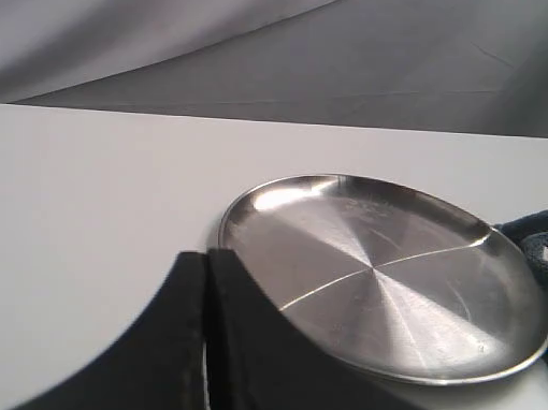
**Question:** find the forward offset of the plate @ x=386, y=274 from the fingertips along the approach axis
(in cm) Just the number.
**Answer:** 27.6

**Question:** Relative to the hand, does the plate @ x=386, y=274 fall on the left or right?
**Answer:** right

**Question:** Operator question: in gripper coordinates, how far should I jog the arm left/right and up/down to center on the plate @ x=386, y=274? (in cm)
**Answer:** right 14.9, down 16.1

